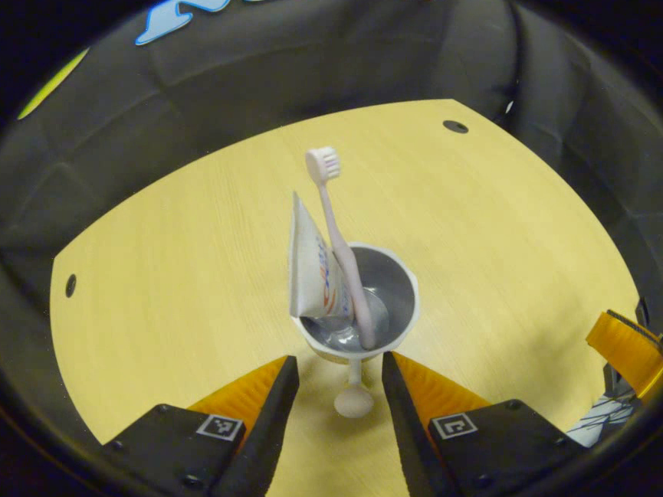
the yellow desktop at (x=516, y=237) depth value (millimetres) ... 280
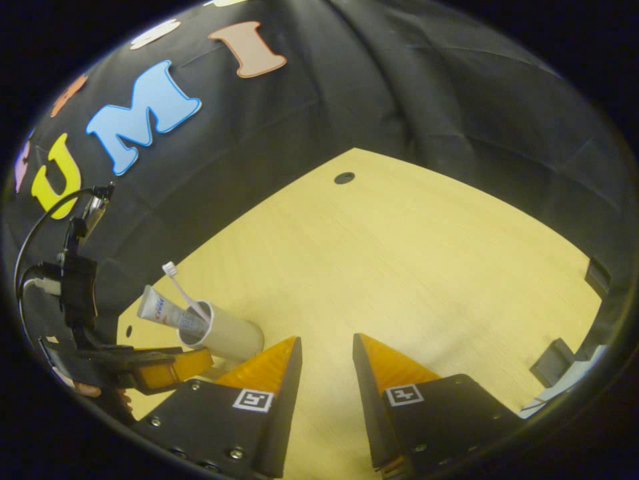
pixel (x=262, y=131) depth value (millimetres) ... 498
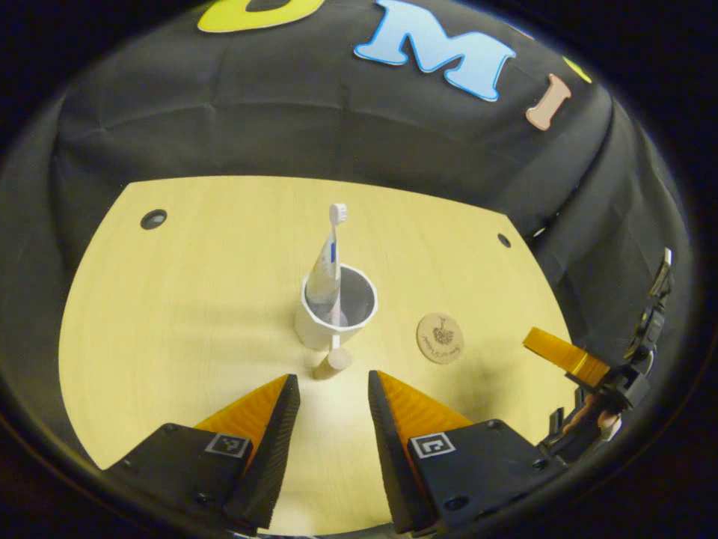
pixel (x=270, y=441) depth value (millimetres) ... 68
